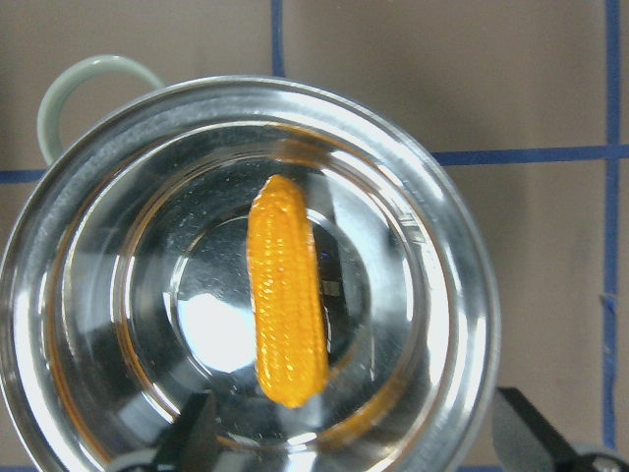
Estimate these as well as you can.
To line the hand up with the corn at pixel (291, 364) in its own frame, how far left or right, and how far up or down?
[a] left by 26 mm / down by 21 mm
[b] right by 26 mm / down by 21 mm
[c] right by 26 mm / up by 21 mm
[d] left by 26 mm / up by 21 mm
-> [a]
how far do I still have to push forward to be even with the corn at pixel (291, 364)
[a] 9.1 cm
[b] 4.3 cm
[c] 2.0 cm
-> [a]
